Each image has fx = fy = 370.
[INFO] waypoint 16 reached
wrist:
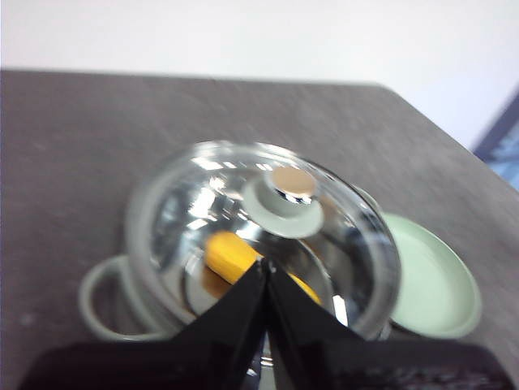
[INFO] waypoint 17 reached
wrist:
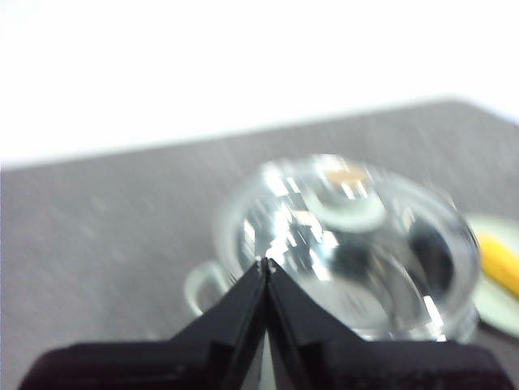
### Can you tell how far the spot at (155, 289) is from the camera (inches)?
~18.1 inches

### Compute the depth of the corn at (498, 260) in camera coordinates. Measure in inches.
~18.6 inches

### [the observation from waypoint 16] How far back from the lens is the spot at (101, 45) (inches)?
~26.2 inches

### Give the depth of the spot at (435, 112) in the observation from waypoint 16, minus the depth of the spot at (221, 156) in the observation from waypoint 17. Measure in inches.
20.1 inches

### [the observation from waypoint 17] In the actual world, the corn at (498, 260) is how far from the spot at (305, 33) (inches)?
~22.8 inches

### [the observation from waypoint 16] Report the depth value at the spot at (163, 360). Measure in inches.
~2.1 inches

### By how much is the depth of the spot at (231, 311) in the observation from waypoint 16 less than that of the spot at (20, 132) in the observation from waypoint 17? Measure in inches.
24.0 inches

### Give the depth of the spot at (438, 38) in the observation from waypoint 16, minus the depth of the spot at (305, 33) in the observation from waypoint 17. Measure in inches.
8.2 inches

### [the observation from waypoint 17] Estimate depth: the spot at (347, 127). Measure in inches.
~33.3 inches

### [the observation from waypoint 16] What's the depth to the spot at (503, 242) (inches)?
~25.4 inches

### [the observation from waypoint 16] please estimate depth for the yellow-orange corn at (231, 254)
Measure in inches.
~13.6 inches

